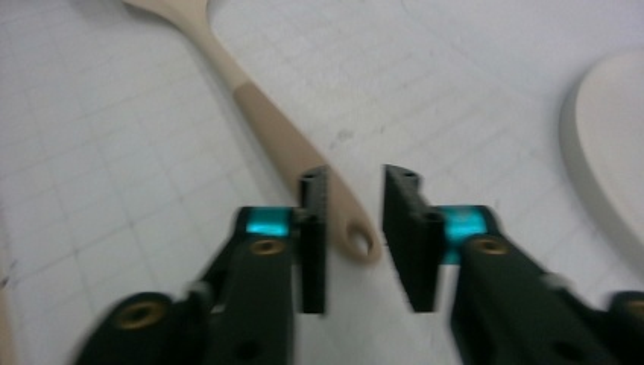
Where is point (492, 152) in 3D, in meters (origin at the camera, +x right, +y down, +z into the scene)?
(0.092, -0.016, 0.176)

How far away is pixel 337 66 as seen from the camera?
0.212 metres

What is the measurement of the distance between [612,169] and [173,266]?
20.7 cm

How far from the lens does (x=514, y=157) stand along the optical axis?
0.574 feet

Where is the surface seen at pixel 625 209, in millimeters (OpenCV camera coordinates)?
(135, 12, 146)

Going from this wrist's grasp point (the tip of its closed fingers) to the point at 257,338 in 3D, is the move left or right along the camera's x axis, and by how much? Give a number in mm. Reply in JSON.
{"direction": "left", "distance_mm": 18}

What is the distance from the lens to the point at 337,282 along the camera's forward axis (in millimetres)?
138

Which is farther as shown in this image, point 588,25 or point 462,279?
point 588,25

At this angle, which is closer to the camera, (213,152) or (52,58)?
(213,152)

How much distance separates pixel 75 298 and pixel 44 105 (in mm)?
121

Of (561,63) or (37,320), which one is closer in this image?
(37,320)

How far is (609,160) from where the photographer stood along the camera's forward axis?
16.0cm

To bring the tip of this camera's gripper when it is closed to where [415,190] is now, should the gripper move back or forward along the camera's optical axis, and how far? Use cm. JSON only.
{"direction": "back", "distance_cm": 2.5}

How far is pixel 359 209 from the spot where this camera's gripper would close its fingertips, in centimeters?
3.7

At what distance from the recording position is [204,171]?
0.166m

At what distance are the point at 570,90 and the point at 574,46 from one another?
2.02 inches

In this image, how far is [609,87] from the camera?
189 mm

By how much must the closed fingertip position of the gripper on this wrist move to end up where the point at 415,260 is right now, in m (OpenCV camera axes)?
(0.013, 0.012, -0.035)

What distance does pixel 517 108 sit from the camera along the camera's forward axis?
0.638 ft

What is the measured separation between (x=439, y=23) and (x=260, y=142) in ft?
0.541

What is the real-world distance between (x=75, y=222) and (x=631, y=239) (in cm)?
24.6

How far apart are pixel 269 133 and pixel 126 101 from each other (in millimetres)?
89

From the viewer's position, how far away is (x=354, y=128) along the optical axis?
183 mm

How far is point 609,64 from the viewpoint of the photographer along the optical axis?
0.200 meters

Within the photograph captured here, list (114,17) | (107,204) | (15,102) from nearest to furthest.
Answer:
(107,204)
(15,102)
(114,17)

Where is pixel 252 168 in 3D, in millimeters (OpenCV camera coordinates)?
(-35, -7, 167)

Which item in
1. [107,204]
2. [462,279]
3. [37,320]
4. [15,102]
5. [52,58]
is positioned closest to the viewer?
[462,279]
